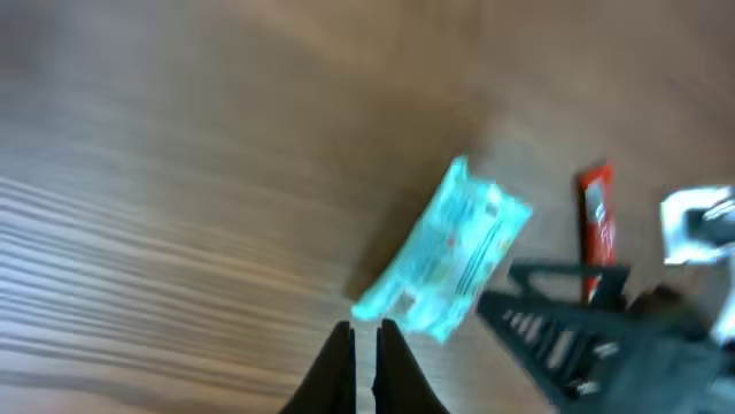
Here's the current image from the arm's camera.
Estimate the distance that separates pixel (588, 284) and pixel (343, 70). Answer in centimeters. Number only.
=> 29.8
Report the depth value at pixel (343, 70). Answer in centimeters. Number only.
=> 23.1
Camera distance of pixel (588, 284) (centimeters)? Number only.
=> 35.0
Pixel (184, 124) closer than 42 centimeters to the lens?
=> yep
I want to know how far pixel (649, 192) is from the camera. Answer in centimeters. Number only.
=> 34.9
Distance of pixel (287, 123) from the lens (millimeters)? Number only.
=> 230
